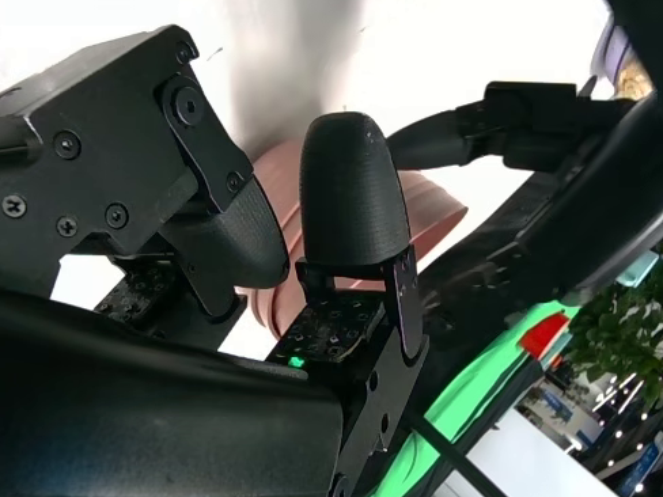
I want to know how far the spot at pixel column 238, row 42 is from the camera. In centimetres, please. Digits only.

27.3

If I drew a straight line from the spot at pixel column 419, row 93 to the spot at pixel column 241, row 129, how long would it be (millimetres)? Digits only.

180

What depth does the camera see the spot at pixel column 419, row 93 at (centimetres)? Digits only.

43.0

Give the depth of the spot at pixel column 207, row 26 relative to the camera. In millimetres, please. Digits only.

254

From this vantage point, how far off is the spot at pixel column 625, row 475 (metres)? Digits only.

4.416

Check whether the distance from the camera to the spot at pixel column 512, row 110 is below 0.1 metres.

no

